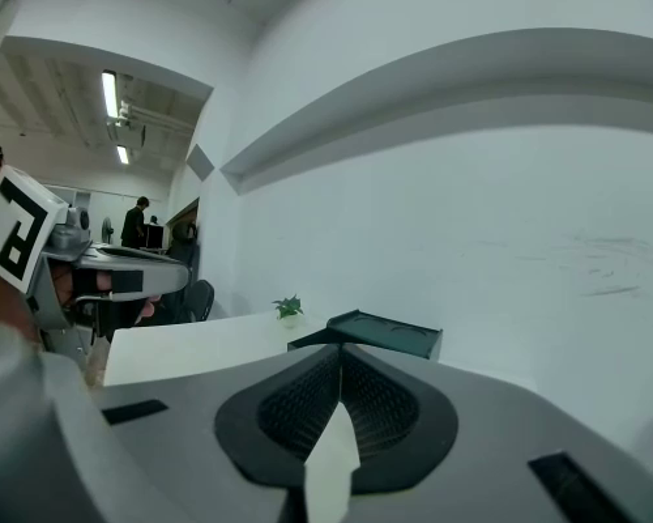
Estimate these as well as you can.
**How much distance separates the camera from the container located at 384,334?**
roughly 0.428 meters

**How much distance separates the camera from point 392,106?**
roughly 0.507 meters

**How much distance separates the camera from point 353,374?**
roughly 0.096 meters

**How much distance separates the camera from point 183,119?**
roughly 2.592 meters

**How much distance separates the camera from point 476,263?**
roughly 0.379 meters

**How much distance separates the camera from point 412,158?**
roughly 0.479 meters

